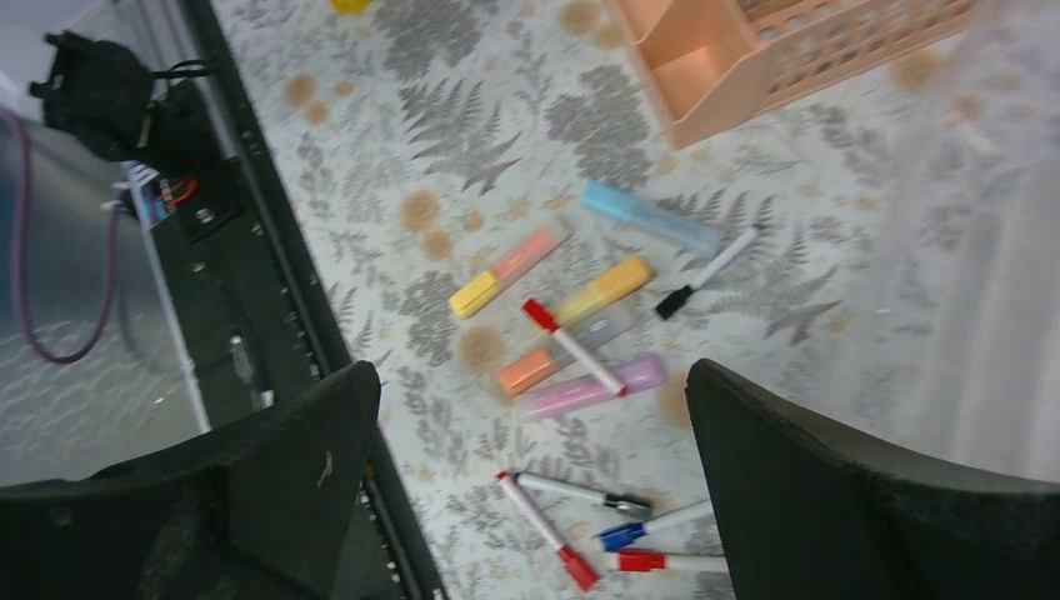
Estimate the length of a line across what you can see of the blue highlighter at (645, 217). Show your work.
Actual span ≈ 11.6 cm
Edge pixels: (584, 193), (720, 247)
Span in pixels = √((720 - 584)² + (247 - 193)²) = 146 px
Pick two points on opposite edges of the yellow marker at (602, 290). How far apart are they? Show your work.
Actual span ≈ 8.3 cm
Edge pixels: (556, 319), (647, 264)
Span in pixels = √((647 - 556)² + (319 - 264)²) = 106 px
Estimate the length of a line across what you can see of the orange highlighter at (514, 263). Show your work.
Actual span ≈ 12.1 cm
Edge pixels: (454, 312), (566, 222)
Span in pixels = √((566 - 454)² + (312 - 222)²) = 144 px
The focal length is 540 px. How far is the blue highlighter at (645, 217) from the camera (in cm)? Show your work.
Depth = focal length · actual span / span in pixels = 540 · 11.6 / 146 = 42.9 cm
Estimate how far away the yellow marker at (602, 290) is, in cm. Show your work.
Depth = focal length · actual span / span in pixels = 540 · 8.3 / 106 = 42.3 cm
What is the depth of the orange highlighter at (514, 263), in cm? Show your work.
Depth = focal length · actual span / span in pixels = 540 · 12.1 / 144 = 45.4 cm
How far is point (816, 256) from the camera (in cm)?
40.7
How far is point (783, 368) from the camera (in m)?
0.395
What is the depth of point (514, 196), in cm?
48.1
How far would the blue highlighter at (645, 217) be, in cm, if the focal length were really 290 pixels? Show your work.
Depth = focal length · actual span / span in pixels = 290 · 11.6 / 146 = 23.0 cm
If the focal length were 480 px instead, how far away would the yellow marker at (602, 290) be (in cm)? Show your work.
Depth = focal length · actual span / span in pixels = 480 · 8.3 / 106 = 37.6 cm
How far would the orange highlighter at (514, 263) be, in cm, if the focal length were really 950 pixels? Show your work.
Depth = focal length · actual span / span in pixels = 950 · 12.1 / 144 = 79.8 cm
